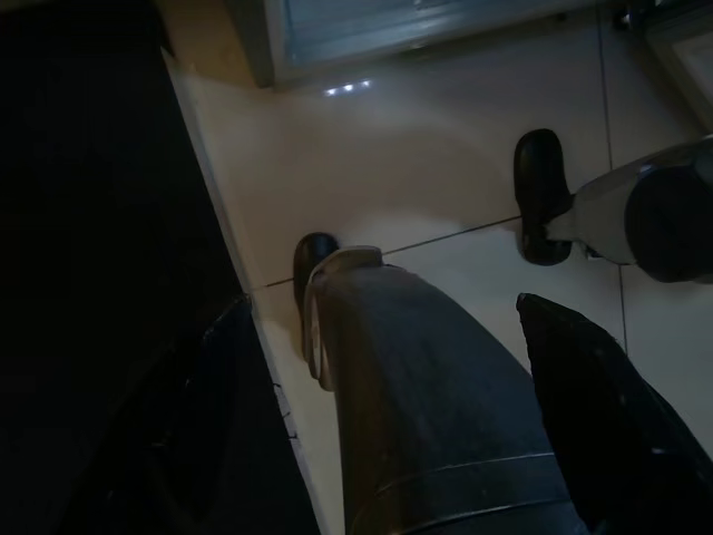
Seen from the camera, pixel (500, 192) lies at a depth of 0.626 m.
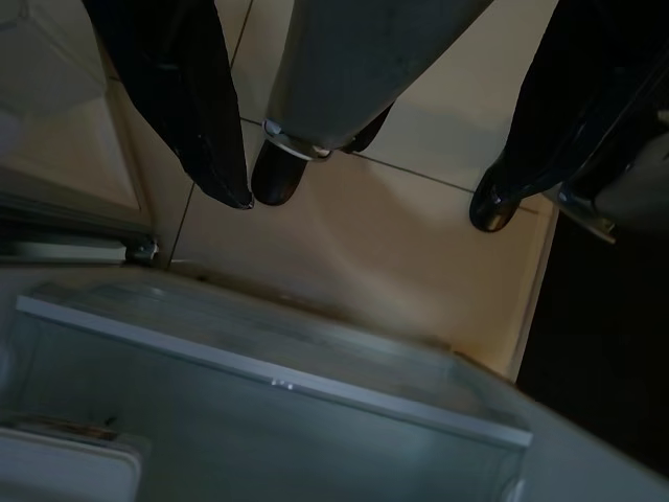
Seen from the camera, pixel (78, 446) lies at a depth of 0.291 m.
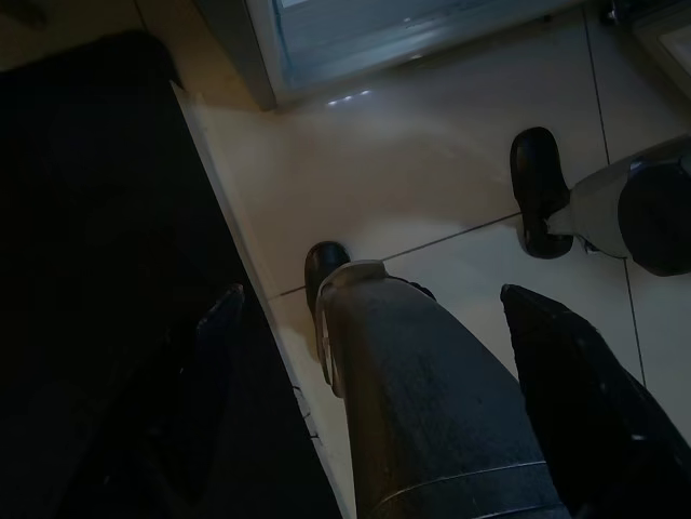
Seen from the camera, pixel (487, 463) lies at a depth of 0.115 m.
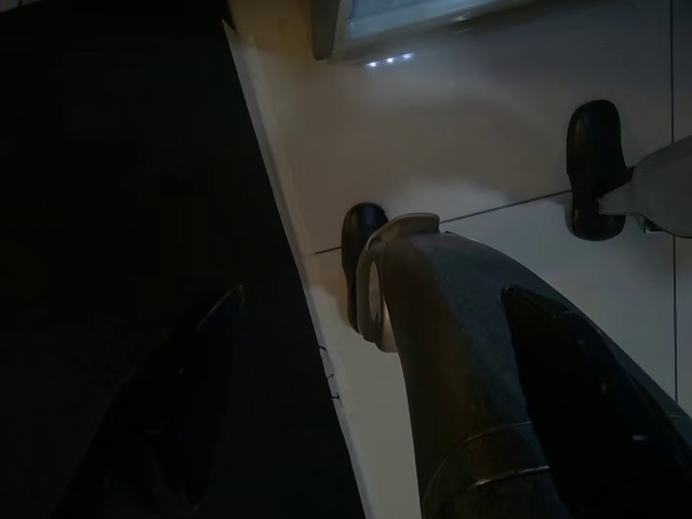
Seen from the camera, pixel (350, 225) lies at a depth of 0.587 m.
